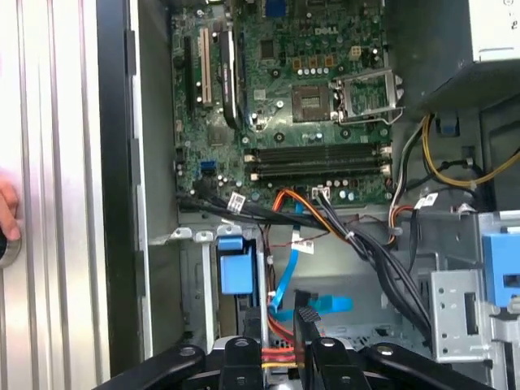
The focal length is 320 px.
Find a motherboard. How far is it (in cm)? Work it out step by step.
Position in the image: (286, 89)
Edge pixels: (174, 103), (395, 103)
Apparent size = 395 - 174 = 221 px
Physical size ≈ 24.4 cm
Depth = focal length · physical size / apparent size = 320 · 24.4 / 221 = 35.3 cm
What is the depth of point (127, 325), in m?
0.210
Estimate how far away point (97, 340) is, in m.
0.388
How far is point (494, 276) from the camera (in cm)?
20.4
